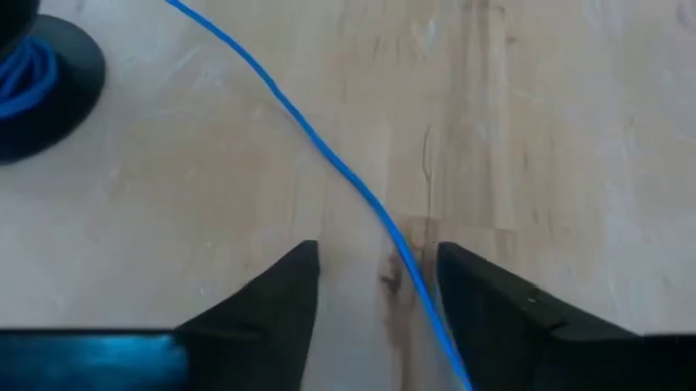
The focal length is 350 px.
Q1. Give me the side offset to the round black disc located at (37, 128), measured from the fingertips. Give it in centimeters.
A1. Should be 10.3 cm left.

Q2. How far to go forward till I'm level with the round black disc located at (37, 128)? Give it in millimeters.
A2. Something like 10 mm.

